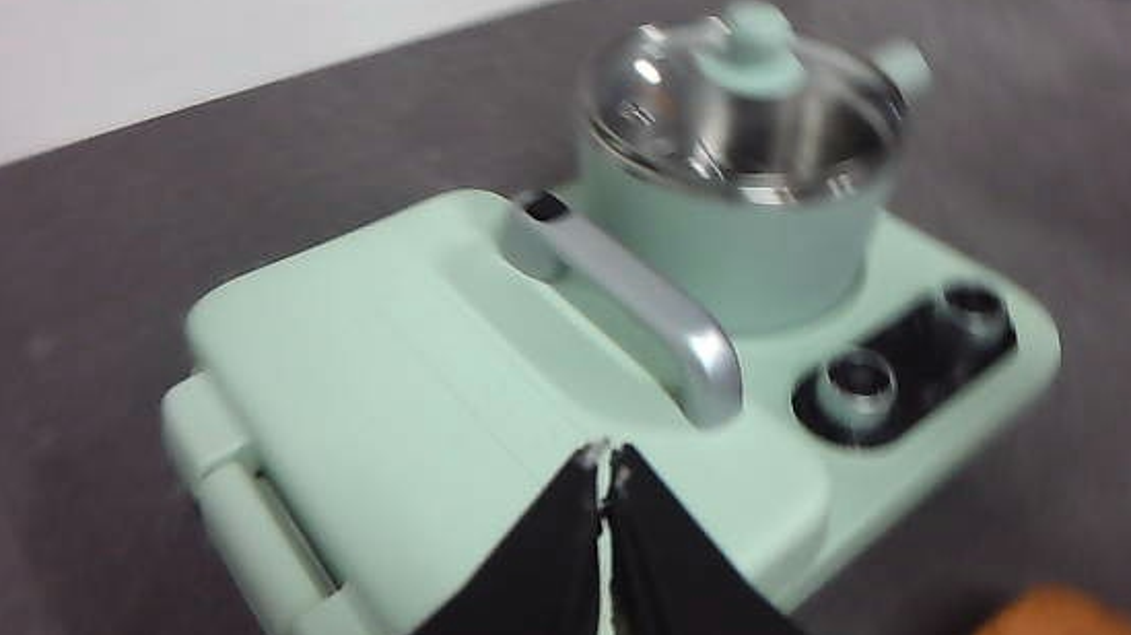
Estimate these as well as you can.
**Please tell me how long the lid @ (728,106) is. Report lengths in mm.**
157 millimeters

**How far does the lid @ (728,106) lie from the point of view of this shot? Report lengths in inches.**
17.2 inches

